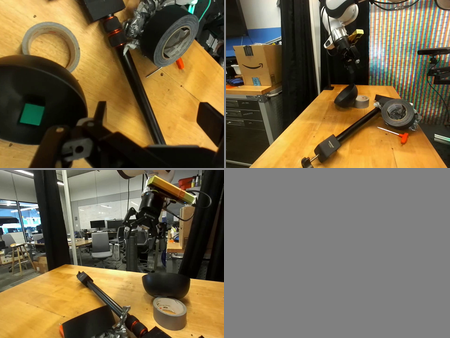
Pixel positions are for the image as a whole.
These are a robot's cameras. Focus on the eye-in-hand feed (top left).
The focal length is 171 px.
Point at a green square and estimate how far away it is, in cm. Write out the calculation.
Position in the image: (32, 114)
Endpoints: (29, 124), (34, 104)
Span in pixels = √((34 - 29)² + (124 - 104)²) = 21 px
Real span ≈ 3.4 cm
Depth = focal length · real span / span in pixels = 171 · 3.4 / 21 = 27.7 cm
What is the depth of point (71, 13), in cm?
34.7
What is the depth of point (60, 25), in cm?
29.4
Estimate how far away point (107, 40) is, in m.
0.38
